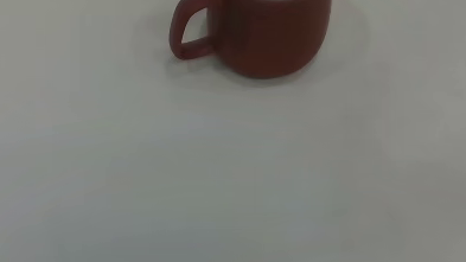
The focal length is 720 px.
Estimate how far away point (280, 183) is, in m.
0.540
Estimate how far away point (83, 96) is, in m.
0.582
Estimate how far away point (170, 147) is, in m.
0.558
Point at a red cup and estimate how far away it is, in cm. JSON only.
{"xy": [262, 34], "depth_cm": 53.2}
